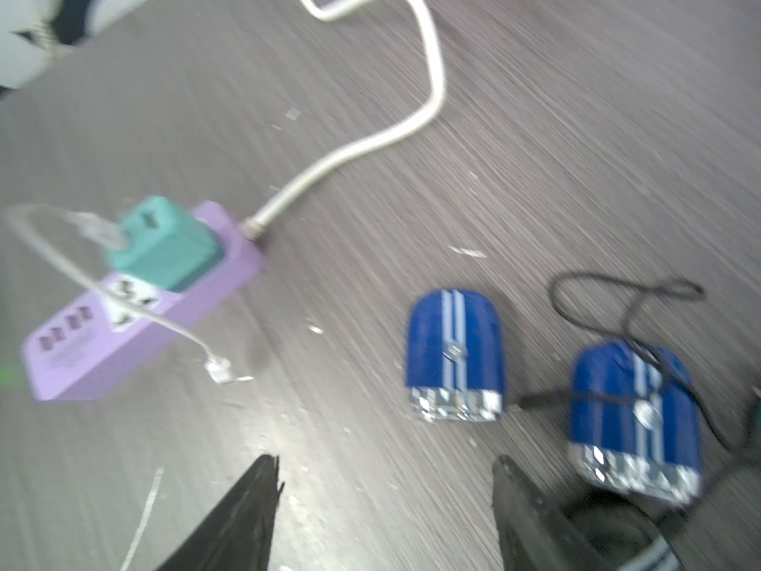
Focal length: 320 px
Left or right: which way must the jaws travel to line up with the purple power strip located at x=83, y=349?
left
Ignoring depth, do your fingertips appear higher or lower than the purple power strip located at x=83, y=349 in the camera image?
Lower
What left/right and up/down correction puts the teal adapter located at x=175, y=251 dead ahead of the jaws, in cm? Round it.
left by 12, then up by 3
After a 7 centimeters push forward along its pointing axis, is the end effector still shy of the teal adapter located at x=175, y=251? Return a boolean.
True
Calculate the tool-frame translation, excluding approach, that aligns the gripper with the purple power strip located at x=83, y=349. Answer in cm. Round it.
left by 20, then down by 4
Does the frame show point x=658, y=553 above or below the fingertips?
Below
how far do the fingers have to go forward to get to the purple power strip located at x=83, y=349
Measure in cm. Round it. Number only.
10
